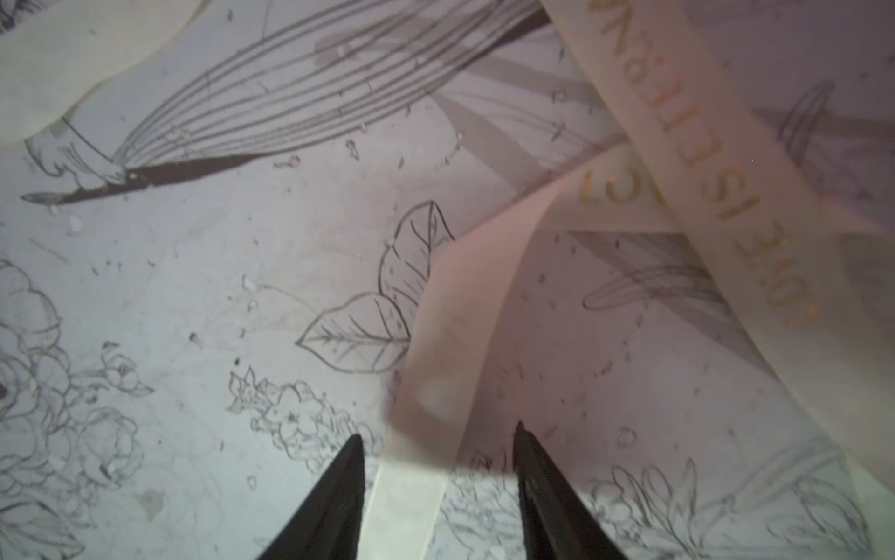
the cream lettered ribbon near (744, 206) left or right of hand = right
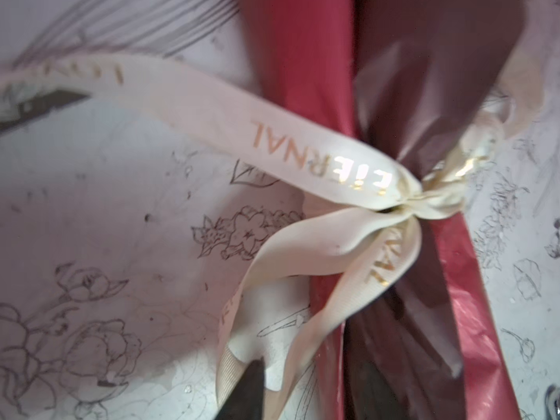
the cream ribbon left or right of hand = right
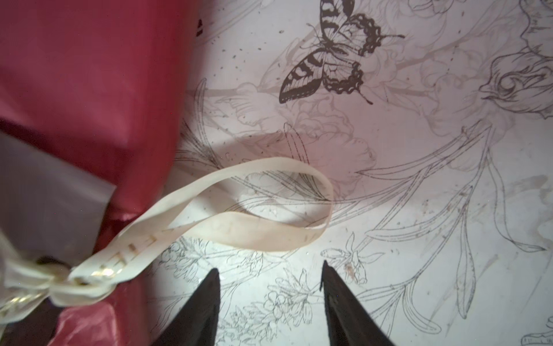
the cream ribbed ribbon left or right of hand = left
